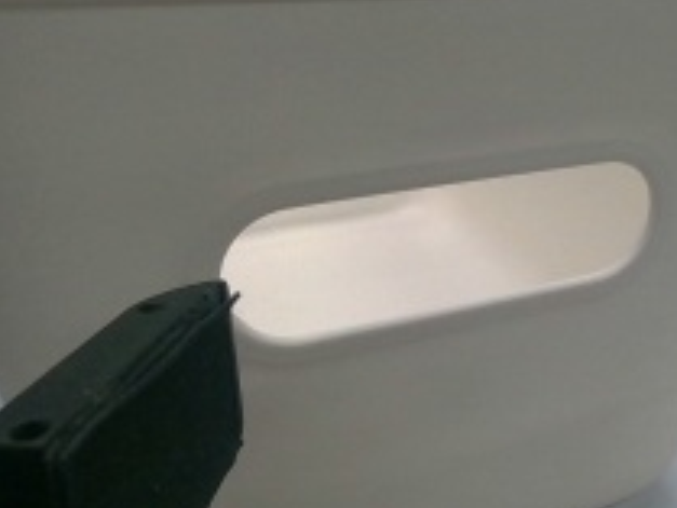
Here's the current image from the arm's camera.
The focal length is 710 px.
What's the straight distance from the white bin near (273, 88) over to the spot at (529, 153), in metres? Reply in plain English.
=> Straight-line distance, the white bin near (273, 88) to the spot at (529, 153): 0.048 m.
Depth reading at the white bin near (273, 88), in metres? Use a full sentence.
=> The white bin near (273, 88) appears at a camera distance of 0.113 m.
I need to know: is the spot at (419, 182) over 0.078 m from the camera?
=> yep
Which is farther away in this picture, the spot at (56, 85) or the spot at (510, 444)? Use a full sentence.
=> Of the spot at (56, 85) and the spot at (510, 444), the one with the larger depth is the spot at (510, 444).
If I drew a straight line from the spot at (419, 182) to the spot at (111, 43), how long would it be, in metres? Use a full sentence.
=> The spot at (419, 182) and the spot at (111, 43) sit about 0.052 m from each other.
Distance, the spot at (419, 118) to the spot at (539, 215), in metres? Use a full sentence.
=> Between the spot at (419, 118) and the spot at (539, 215), the distance is 0.182 m.
Which is nearer to us in this shot, the spot at (539, 215) or the spot at (529, 153)? Use a full sentence.
=> Between the spot at (539, 215) and the spot at (529, 153), the one more in the foreground is the spot at (529, 153).
